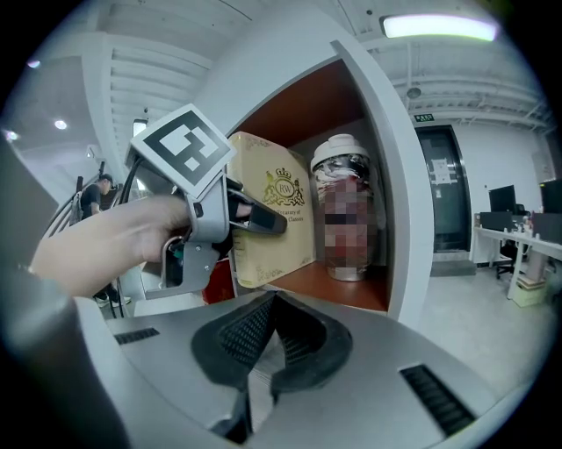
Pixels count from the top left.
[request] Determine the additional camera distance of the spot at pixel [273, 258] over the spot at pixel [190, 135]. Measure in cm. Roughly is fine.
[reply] 9
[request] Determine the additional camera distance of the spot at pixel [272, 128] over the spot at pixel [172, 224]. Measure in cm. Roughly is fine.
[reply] 10
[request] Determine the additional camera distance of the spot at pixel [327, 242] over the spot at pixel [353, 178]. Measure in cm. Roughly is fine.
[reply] 3
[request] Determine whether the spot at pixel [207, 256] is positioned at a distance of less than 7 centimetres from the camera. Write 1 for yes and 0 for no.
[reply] 0
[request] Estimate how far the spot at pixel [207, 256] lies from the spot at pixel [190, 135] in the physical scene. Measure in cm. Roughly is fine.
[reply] 13
